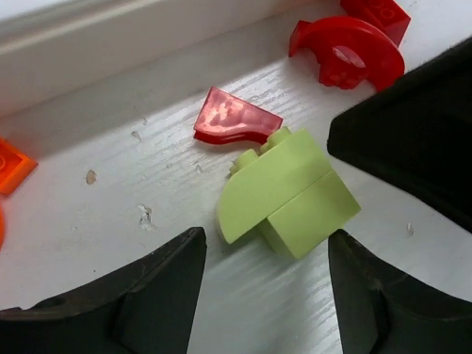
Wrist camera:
Q1. Scanning the picture left to right like English text, which would you reach first, the orange lego at 6,167 or the yellow-green lego at 284,191?
Options: the yellow-green lego | the orange lego
A1. the orange lego

Q2. The gripper is over the yellow-green lego at 284,191 and must go to the orange lego at 6,167. Which way across the image should it move, right or left?
Options: right | left
A2. left

